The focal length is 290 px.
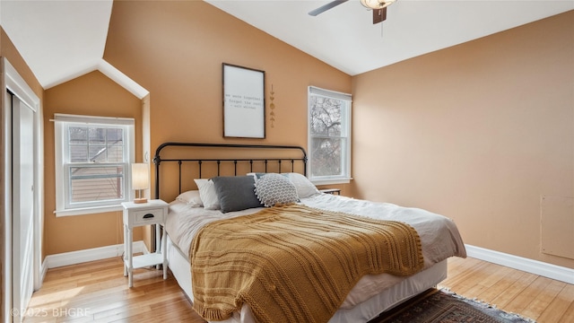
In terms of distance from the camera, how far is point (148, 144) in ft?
10.4

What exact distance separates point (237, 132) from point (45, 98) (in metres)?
1.96

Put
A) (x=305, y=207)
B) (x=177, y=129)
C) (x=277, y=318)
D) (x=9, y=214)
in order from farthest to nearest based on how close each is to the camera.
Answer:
1. (x=177, y=129)
2. (x=305, y=207)
3. (x=9, y=214)
4. (x=277, y=318)

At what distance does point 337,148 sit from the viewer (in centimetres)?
479

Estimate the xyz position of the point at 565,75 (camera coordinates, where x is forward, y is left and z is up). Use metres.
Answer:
(2.77, -2.65, 0.82)

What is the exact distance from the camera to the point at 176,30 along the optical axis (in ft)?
10.6

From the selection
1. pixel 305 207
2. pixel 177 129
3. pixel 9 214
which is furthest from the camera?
pixel 177 129

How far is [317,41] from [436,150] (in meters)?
2.12

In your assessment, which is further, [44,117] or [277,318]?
[44,117]

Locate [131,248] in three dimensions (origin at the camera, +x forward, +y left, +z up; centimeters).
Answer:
(265, 142, -80)

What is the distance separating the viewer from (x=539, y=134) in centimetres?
292

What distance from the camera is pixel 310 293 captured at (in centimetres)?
149

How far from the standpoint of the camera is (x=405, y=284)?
2.12m

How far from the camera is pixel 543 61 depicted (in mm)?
2891

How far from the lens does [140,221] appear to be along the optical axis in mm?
2684

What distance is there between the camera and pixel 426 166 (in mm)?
3842

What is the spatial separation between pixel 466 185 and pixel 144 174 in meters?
3.59

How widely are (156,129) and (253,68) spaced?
144cm

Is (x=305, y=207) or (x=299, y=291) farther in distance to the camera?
(x=305, y=207)

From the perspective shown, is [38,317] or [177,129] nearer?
[38,317]

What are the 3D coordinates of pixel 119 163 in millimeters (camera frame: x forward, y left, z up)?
(3391, 1951, -26)

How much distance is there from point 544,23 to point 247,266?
3603 mm

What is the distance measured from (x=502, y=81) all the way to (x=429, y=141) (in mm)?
1009
